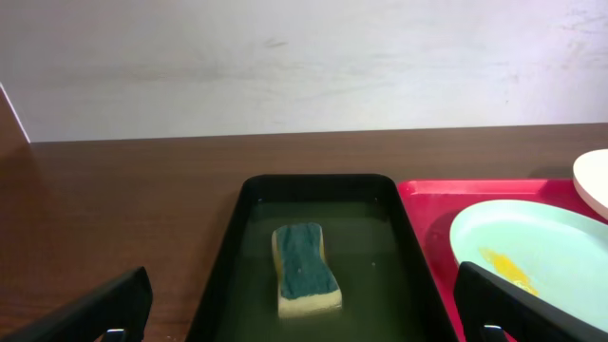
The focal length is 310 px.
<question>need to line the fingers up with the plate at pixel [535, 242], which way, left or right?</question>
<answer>Right.</answer>
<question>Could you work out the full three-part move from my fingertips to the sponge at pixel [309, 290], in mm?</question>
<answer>5 millimetres to the right / 131 millimetres down / 117 millimetres forward.</answer>
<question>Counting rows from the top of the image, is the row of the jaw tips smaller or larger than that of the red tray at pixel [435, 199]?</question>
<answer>Larger.</answer>
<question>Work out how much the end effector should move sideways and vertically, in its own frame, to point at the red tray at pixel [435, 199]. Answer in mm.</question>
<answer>176 millimetres to the right / 142 millimetres down.</answer>
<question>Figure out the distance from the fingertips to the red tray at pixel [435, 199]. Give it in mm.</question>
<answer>363 millimetres.</answer>
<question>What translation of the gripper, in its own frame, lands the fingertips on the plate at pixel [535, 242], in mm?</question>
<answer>252 millimetres to the right / 144 millimetres down / 194 millimetres forward.</answer>
